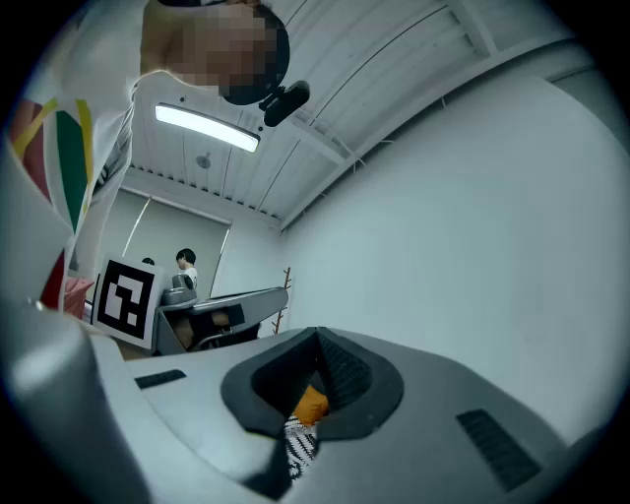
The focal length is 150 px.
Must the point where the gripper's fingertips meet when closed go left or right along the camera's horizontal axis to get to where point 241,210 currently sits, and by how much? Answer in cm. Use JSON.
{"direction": "left", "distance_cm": 142.2}

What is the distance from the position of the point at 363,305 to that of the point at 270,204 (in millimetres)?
2325

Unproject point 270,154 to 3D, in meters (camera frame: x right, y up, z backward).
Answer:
(-0.587, 1.245, -1.653)

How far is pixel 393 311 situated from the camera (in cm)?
84.4

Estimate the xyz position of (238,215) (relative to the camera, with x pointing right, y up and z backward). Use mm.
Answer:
(-1460, 688, -2574)

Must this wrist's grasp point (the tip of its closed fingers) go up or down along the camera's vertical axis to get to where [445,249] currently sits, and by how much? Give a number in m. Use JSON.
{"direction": "up", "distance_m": 0.064}

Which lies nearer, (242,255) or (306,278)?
(306,278)

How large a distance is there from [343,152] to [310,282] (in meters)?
1.577

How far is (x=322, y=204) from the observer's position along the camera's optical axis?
204.8cm

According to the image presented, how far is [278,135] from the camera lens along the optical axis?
55.69 inches

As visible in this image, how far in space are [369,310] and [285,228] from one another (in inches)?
94.91

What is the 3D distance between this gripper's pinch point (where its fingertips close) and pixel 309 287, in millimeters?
1649

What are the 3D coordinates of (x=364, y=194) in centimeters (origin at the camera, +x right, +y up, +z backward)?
(47.8, 56.5, -137.6)

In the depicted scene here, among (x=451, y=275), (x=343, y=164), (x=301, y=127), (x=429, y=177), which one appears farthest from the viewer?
(x=343, y=164)

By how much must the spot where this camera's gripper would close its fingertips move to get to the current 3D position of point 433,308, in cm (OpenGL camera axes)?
(64.0, -25.5, -54.4)

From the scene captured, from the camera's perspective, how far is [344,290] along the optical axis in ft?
4.115

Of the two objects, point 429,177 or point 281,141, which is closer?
point 429,177

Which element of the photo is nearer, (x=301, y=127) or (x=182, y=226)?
(x=301, y=127)

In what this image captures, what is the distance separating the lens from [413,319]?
2.365ft

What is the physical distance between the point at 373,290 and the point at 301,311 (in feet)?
3.304

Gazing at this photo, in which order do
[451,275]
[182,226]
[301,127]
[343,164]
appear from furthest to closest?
[182,226] > [343,164] > [301,127] > [451,275]

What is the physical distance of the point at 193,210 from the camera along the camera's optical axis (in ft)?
6.958

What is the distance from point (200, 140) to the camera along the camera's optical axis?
1350 millimetres

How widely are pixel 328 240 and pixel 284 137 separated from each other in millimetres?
1308

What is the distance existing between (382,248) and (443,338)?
70.1 cm

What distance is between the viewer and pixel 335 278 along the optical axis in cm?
140.0

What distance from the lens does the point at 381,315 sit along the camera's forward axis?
2.957ft
